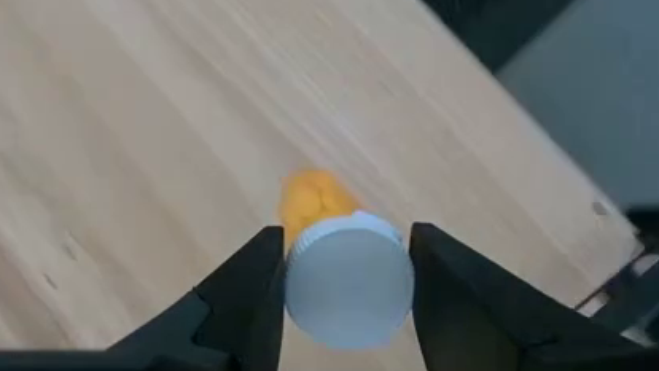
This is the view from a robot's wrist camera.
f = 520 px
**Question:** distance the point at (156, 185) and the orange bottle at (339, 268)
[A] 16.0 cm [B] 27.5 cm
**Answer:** [A] 16.0 cm

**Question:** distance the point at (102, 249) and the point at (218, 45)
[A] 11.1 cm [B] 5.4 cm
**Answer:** [A] 11.1 cm

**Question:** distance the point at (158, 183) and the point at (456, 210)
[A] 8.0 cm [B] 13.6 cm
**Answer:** [B] 13.6 cm

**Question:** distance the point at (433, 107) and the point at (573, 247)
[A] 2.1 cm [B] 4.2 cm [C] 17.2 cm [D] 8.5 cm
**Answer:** [D] 8.5 cm

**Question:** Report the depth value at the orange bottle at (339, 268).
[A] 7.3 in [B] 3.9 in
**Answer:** [B] 3.9 in

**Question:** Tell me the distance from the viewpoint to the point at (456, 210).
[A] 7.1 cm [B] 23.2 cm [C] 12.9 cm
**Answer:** [B] 23.2 cm

